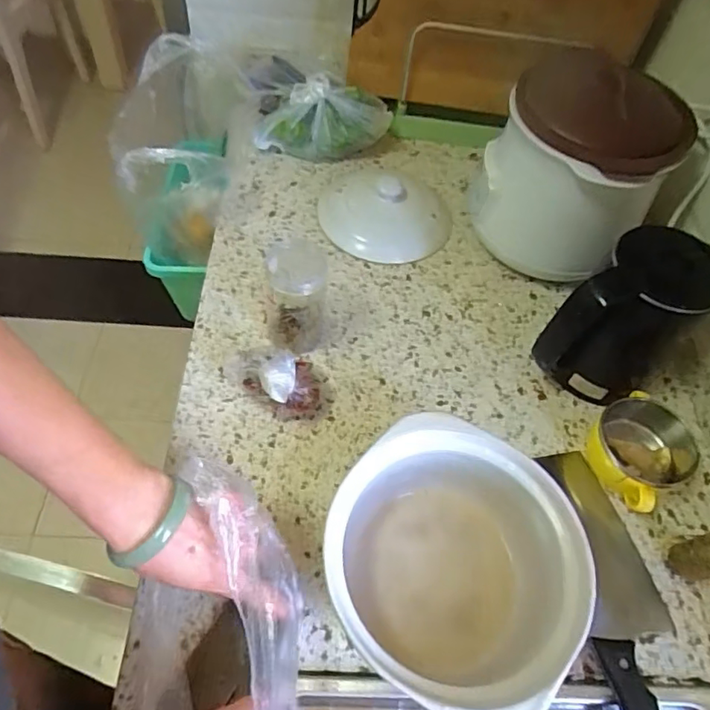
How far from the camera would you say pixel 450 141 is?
0.88m

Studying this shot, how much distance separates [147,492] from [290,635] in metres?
0.17

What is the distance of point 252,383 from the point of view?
56.6 centimetres

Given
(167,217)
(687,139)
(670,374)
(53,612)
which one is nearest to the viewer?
(687,139)

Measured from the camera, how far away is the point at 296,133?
2.534 feet

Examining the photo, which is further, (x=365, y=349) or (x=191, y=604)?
(x=365, y=349)

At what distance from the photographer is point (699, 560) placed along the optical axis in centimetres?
50.1

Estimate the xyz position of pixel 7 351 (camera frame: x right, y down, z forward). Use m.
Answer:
(-0.220, -0.002, 0.342)

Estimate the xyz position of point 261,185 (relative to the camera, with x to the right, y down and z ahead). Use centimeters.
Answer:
(-13.6, -24.4, 78.5)

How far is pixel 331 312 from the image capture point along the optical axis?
0.67 meters

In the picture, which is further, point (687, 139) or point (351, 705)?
point (687, 139)

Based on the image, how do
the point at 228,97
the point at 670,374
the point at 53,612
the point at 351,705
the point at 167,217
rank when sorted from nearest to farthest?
the point at 351,705
the point at 670,374
the point at 167,217
the point at 228,97
the point at 53,612

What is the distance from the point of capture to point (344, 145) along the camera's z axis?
817mm

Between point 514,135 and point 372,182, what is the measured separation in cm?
20.1

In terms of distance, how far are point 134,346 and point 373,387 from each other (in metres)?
1.09

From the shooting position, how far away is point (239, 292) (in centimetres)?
68.0

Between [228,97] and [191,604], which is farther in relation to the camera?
[228,97]

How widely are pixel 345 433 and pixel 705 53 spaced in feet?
2.05

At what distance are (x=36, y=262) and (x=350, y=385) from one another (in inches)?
57.56

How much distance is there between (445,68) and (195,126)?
400mm

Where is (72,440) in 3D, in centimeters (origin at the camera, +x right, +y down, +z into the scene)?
(-17.6, 5.3, 33.8)

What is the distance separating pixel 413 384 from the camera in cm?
62.4

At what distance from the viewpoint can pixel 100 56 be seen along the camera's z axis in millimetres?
2014
